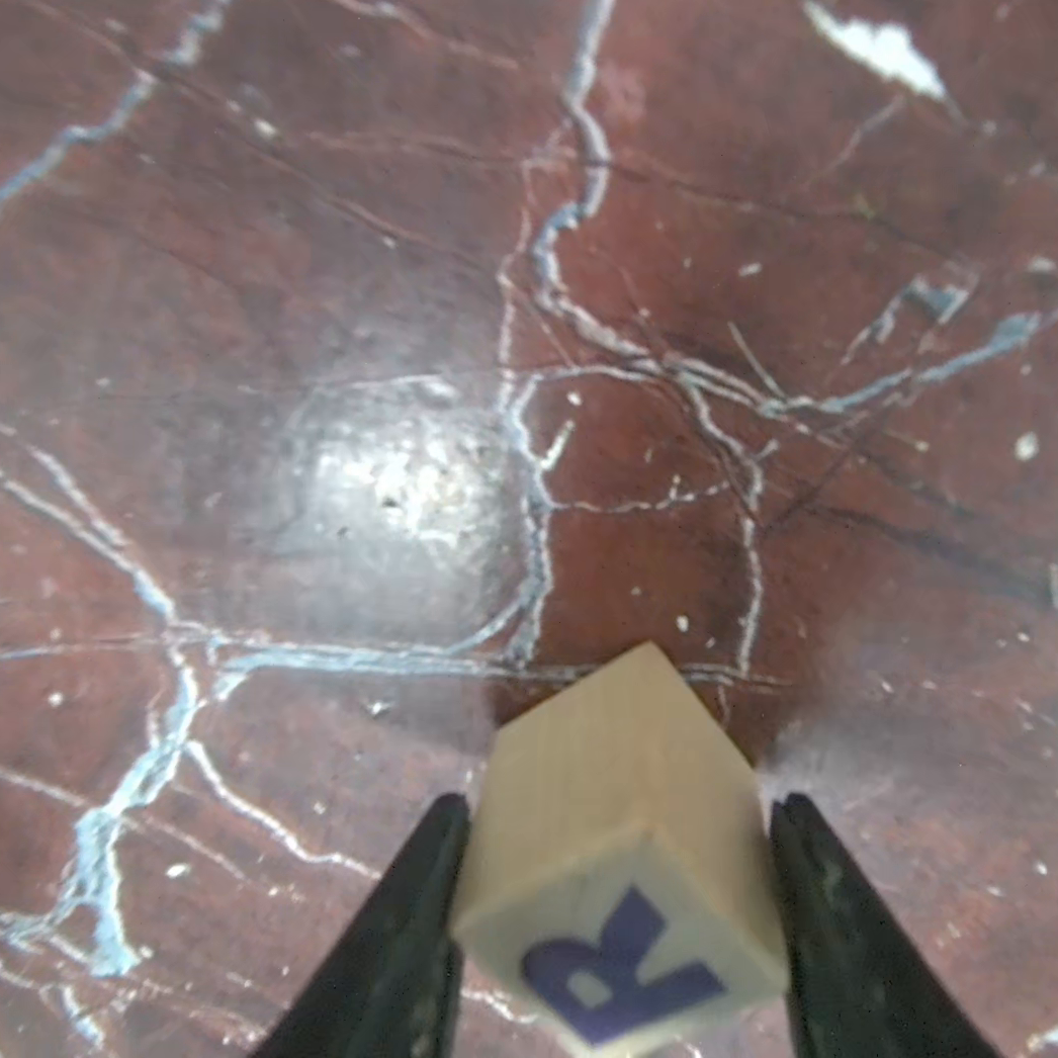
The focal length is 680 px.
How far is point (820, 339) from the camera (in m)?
0.082
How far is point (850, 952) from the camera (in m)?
0.067
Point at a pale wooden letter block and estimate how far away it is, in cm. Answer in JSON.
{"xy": [617, 891], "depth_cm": 7.4}
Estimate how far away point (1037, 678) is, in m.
0.097
